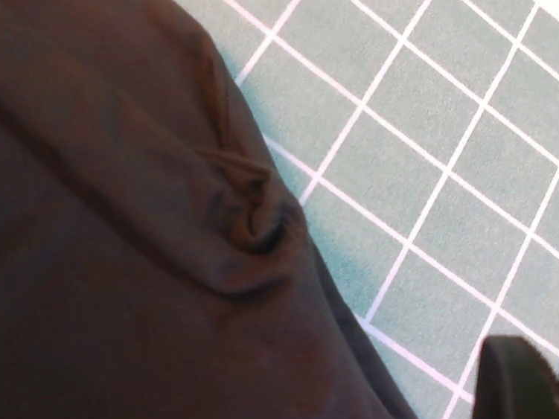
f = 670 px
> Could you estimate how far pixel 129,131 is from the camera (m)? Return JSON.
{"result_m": 0.254}
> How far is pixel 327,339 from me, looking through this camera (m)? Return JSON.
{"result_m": 0.261}
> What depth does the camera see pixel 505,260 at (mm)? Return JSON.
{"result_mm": 293}
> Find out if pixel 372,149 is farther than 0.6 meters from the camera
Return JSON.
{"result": false}
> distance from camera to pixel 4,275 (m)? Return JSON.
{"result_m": 0.231}
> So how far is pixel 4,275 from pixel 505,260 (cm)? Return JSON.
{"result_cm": 20.1}
